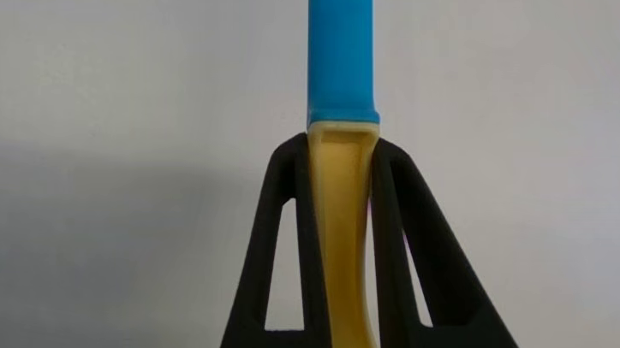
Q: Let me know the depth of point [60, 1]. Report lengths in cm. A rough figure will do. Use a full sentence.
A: Looking through the camera, point [60, 1] is about 15 cm away.
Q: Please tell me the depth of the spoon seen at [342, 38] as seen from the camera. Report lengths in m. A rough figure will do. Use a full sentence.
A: The range from the camera to the spoon seen at [342, 38] is 0.11 m.
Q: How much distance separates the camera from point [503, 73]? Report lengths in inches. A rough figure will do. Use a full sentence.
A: Relative to the camera, point [503, 73] sits at a depth of 9 in.
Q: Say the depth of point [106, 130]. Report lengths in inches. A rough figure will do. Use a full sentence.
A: The z-distance from the camera to point [106, 130] is 6 in.
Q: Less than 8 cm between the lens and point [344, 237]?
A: No
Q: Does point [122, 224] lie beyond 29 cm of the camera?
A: No
